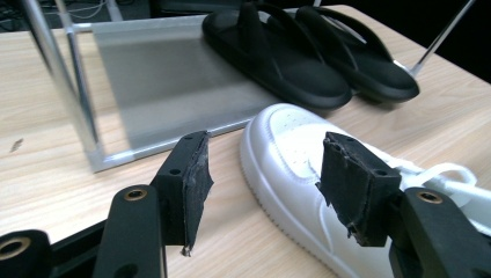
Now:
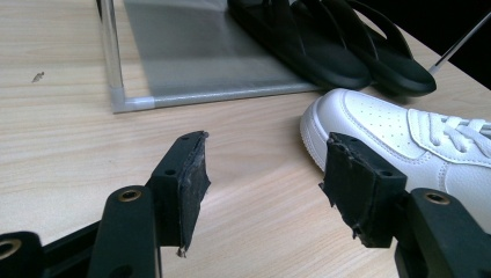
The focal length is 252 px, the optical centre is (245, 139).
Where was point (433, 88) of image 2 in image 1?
[416, 92]
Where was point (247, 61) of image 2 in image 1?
[225, 91]
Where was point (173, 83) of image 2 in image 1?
[151, 130]
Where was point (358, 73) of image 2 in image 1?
[337, 89]
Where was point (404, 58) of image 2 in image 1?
[385, 62]
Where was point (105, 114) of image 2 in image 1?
[86, 174]
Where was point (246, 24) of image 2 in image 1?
[221, 51]
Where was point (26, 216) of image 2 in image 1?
out of view
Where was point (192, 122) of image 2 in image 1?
hidden
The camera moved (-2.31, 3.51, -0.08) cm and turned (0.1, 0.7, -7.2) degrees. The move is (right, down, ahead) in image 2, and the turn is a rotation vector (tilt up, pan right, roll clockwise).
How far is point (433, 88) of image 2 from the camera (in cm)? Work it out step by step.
Match in image 1: (416, 92)
Lens distortion: small
With the camera's turn undone = (416, 92) rotated by (-0.1, -0.7, 7.2) degrees = (416, 114)
Parallax in y = 114 - 88 = 26 px
Pixels from centre = 114 - 139 = -25 px
Depth = (focal length · move down - pixels from centre · move ahead) / parallax = (252 · 3.51 - (-25) · (-0.08)) / 26 = (884.52 - 2) / 26 = 882.52 / 26 = 33.9 cm
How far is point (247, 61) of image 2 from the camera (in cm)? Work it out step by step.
Match in image 1: (225, 91)
Lens distortion: small
With the camera's turn undone = (225, 91) rotated by (-0.1, -0.7, 7.2) degrees = (228, 89)
Parallax in y = 89 - 61 = 28 px
Pixels from centre = 89 - 139 = -50 px
Depth = (focal length · move down - pixels from centre · move ahead) / parallax = (252 · 3.51 - (-50) · (-0.08)) / 28 = (884.52 - 4) / 28 = 880.52 / 28 = 31.4 cm
